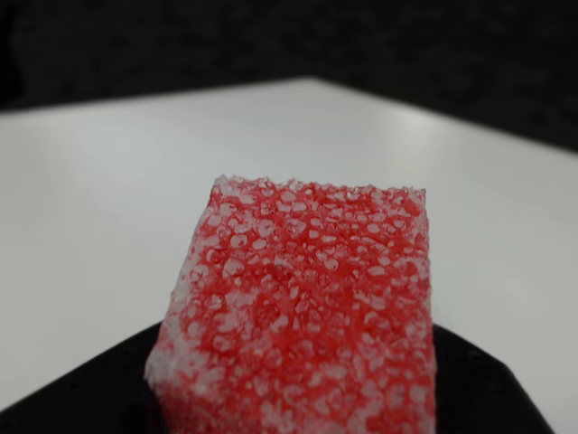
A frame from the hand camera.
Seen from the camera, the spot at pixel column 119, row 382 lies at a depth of 8.4cm.
